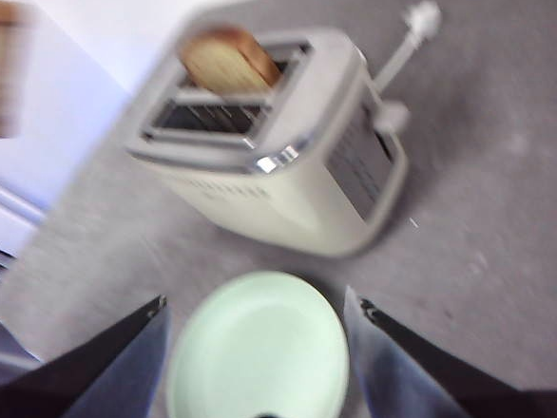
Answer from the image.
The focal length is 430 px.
Operator: How much must you move, and which ways, to put your fingers on the plate located at (262, 358)? Roughly is fine.
Robot: 0cm to the right, then 21cm down, then 23cm forward
Operator: Along the gripper's pointing direction, how far is the fingertip plane from the toaster located at (273, 141)? Roughly is fine.
Robot: around 22cm
Operator: is the gripper right of the toaster located at (273, 141)
Yes or no?
Robot: no
Operator: Does the robot need to move its hand up or down, as its camera sees things, to point at the toaster located at (273, 141)?
Robot: up
